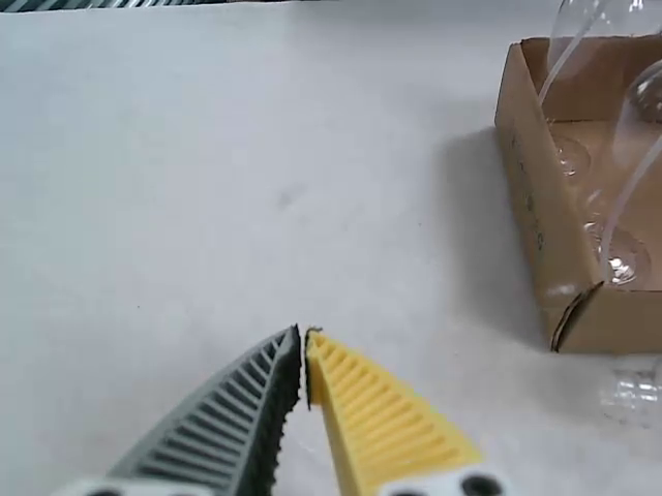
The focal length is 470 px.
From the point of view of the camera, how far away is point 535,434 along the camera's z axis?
219mm

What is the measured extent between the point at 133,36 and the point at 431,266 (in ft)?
1.297

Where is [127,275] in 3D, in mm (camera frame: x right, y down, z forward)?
(-126, 15, 288)

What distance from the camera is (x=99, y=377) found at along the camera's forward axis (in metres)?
0.248

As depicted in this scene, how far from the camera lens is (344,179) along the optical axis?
0.327m

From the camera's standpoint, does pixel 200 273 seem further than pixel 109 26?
No

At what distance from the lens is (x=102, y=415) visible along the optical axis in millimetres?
236

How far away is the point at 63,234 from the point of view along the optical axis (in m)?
0.316

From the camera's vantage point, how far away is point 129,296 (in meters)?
0.279

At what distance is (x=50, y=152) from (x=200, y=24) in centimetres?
20.1

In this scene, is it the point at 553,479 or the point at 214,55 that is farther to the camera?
the point at 214,55

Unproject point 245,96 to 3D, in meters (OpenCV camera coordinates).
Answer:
(-0.073, -0.130, 0.394)

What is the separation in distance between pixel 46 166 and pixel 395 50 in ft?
0.997

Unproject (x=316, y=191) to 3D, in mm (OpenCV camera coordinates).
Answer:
(-11, -41, 321)

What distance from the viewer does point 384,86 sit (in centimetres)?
38.6

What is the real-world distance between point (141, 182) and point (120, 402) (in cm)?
16.4

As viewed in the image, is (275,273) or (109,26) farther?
(109,26)

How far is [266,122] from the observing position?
371 mm

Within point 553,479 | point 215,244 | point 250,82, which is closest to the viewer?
point 553,479

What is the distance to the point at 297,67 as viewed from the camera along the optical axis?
417 mm

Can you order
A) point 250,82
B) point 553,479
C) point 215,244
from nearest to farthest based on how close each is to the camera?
point 553,479 < point 215,244 < point 250,82

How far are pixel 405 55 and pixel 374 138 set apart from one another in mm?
111
